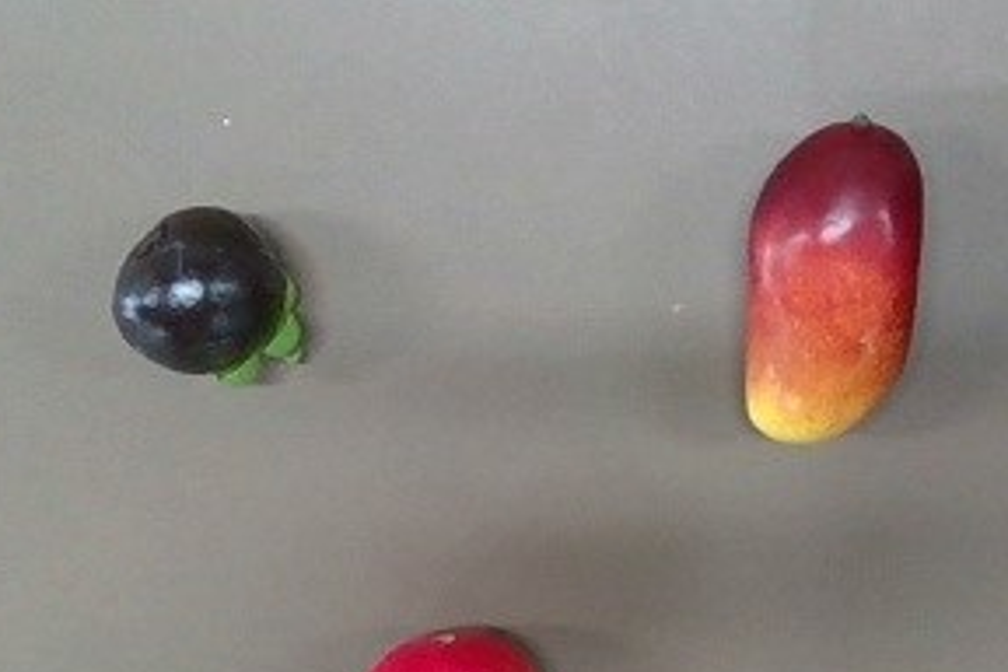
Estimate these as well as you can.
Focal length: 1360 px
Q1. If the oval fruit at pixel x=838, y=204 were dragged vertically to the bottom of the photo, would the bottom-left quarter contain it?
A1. No

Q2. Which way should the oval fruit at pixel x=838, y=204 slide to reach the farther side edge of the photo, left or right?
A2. Left

